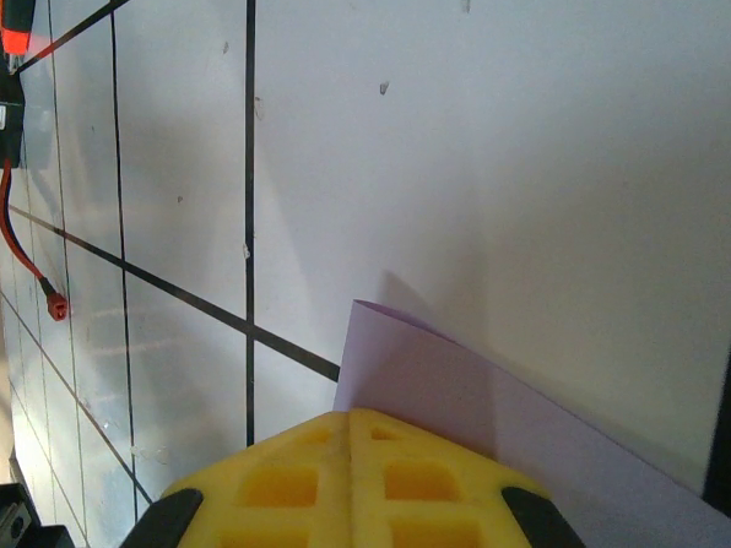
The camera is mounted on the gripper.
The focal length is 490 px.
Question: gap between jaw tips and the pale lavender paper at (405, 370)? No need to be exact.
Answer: About 2 centimetres.

